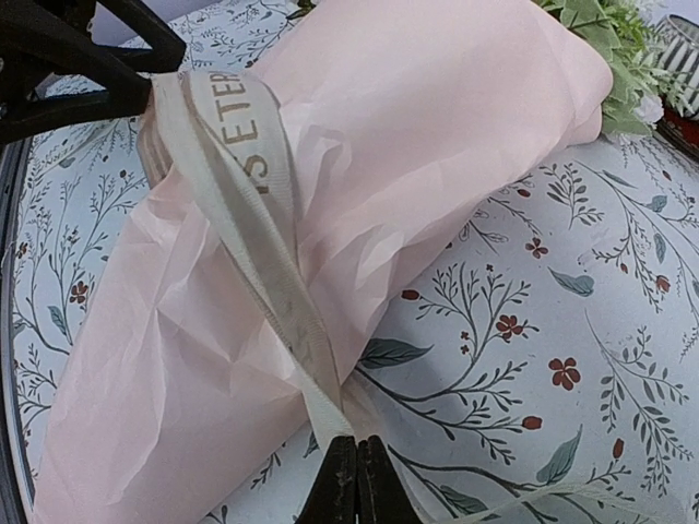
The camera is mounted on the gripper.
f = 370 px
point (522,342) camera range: 0.16 m
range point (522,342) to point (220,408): 0.13 m
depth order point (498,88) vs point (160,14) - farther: Point (160,14)
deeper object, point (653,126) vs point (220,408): Point (653,126)
